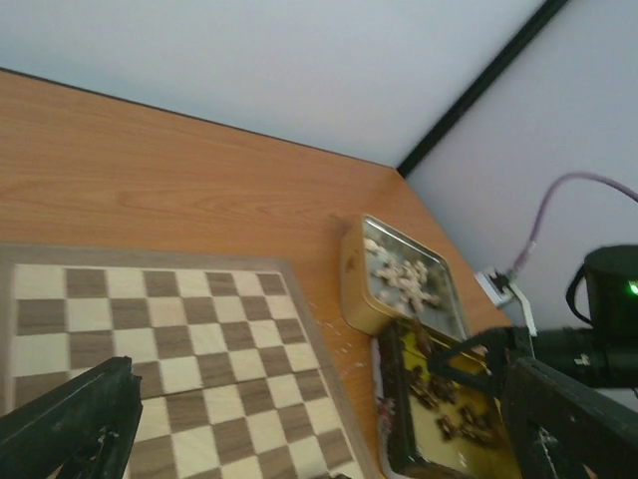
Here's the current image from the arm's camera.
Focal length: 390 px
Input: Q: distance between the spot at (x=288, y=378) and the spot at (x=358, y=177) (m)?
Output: Straight line: 0.546 m.
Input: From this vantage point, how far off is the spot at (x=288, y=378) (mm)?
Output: Depth: 366 mm.
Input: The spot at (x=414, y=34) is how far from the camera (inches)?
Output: Its depth is about 28.5 in.
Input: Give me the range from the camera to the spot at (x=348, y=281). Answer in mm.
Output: About 535 mm from the camera.
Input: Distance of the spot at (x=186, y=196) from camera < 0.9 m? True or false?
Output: True
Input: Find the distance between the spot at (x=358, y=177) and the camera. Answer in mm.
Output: It's about 829 mm away.
